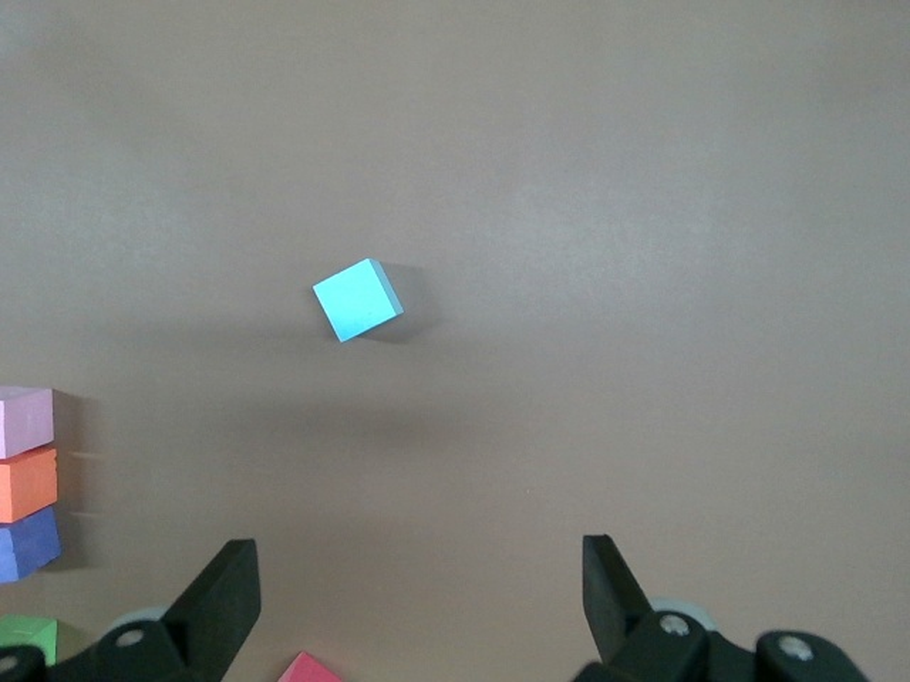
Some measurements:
I'm curious how wide the blue block seen at <359, 299> is. In inches, please. Round it.
3 in
What distance separates the blue block seen at <359, 299> from the camera, in inches? Round it.
20 in
Say the depth of the purple block seen at <26, 408>. In inches, please. Round it.
22 in
How far is the purple block seen at <26, 408> to the blue block seen at <359, 299>, in inches? Round it.
15 in
